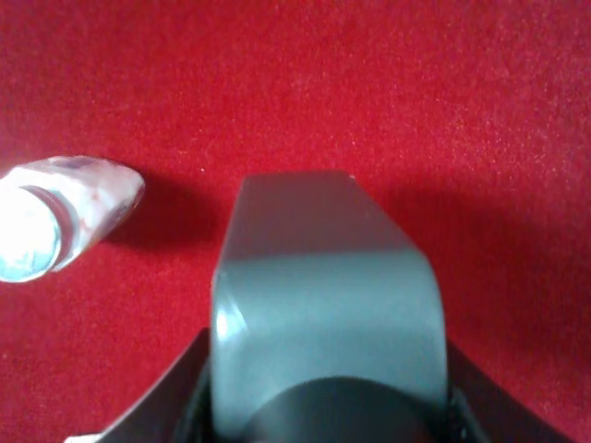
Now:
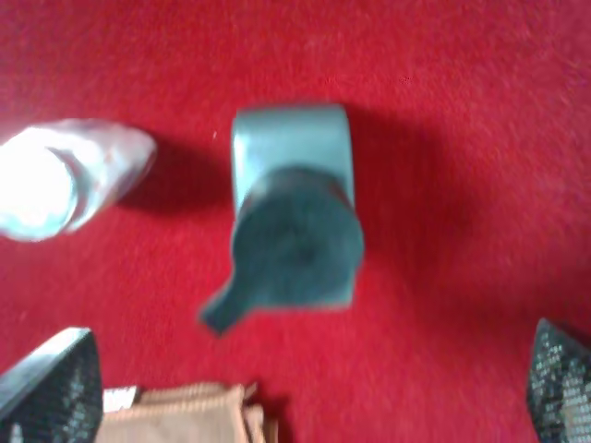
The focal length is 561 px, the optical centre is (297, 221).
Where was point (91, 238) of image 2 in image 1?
[76, 274]
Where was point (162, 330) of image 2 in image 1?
[146, 369]
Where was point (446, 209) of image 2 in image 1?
[432, 244]
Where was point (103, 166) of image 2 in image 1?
[90, 205]
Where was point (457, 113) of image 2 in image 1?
[440, 150]
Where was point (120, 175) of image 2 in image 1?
[107, 213]
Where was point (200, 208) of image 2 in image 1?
[187, 243]
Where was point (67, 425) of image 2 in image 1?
out of view
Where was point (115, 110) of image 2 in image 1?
[104, 146]
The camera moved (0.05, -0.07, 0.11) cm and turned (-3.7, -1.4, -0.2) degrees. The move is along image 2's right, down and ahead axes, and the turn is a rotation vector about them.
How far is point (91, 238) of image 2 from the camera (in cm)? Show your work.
In image 1: (76, 274)
Lens distortion: small
Corrected for the turn = (76, 274) rotated by (3.7, 1.4, 0.2) degrees = (92, 237)
Disparity in x = 92 - 91 = 1 px, too small to triangulate
Estimated depth ≈ 27.2 cm
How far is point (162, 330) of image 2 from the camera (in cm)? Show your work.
In image 1: (146, 369)
Lens distortion: small
Corrected for the turn = (146, 369) rotated by (3.7, 1.4, 0.2) degrees = (162, 330)
Disparity in x = 162 - 162 = 0 px, too small to triangulate
Estimated depth ≈ 28.6 cm
